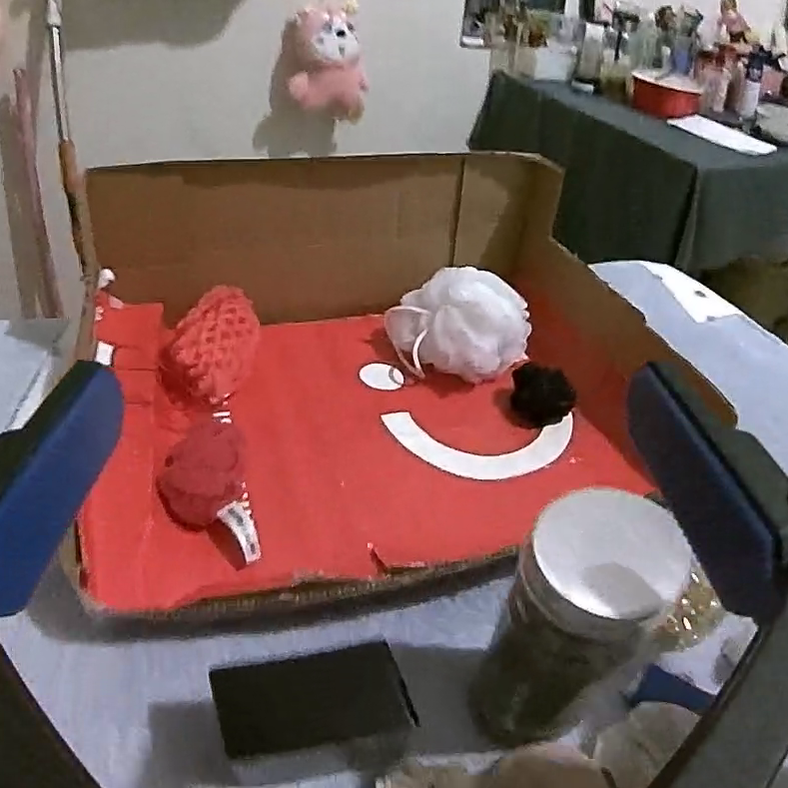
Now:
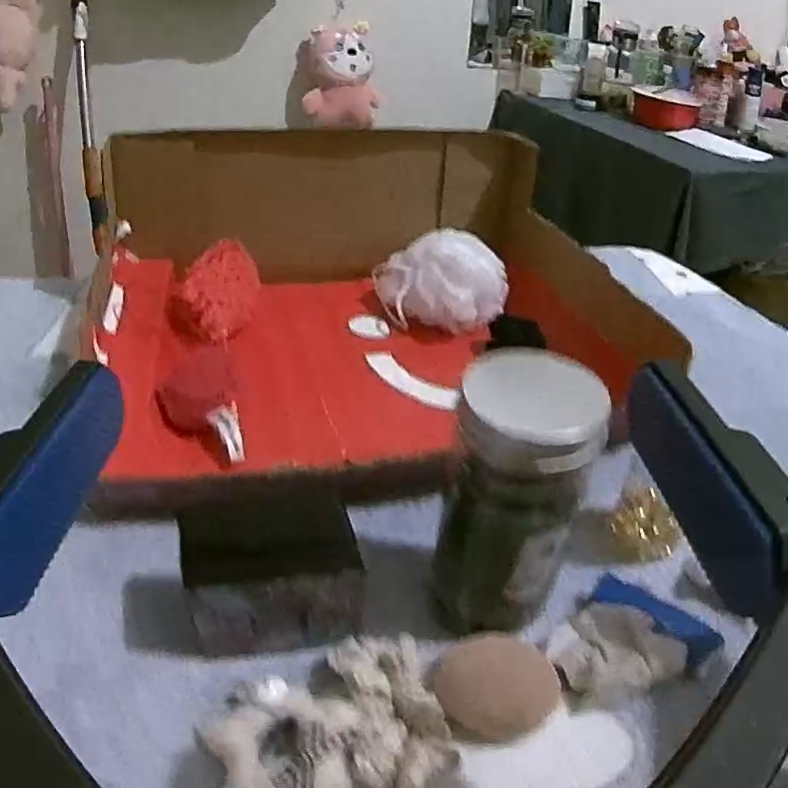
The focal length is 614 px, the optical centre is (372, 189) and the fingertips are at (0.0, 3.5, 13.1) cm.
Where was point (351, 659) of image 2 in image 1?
[399, 787]
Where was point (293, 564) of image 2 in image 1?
[334, 727]
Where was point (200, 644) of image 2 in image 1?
[238, 780]
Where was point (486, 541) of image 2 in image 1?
[541, 682]
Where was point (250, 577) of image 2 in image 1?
[296, 745]
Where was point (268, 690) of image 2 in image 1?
out of view
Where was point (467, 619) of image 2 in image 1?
[515, 734]
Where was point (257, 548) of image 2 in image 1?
[294, 719]
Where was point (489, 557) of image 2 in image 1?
[543, 694]
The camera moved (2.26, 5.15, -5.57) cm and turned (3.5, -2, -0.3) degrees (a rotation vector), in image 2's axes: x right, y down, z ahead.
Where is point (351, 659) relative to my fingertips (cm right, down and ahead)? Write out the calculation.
In image 1: (399, 787)
Lens distortion: too large to triangulate
Depth by eye: about 18.6 cm
Right of the camera: about -0.8 cm
Down from the camera: about 18.1 cm
Offset = (right, down, depth) - fingertips = (-0.8, 18.1, 18.6) - (0.0, 3.5, 13.1) = (-0.8, 14.6, 5.5) cm
Would the fingertips close on that exact spot? no
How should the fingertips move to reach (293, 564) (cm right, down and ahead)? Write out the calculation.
In image 1: (334, 727)
Lens distortion: too large to triangulate
Depth by eye: about 19.0 cm
Right of the camera: about -2.9 cm
Down from the camera: about 13.5 cm
Offset = (right, down, depth) - fingertips = (-2.9, 13.5, 19.0) - (0.0, 3.5, 13.1) = (-2.9, 10.0, 5.9) cm
Would the fingertips close on that exact spot? no
